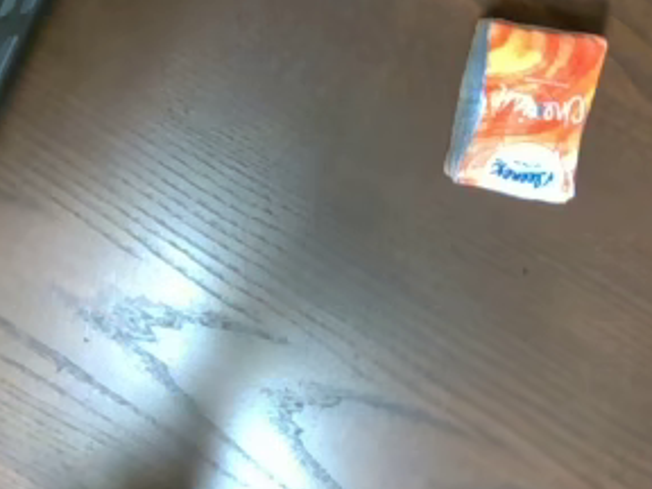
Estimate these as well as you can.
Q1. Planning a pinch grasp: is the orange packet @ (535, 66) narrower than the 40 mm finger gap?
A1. No

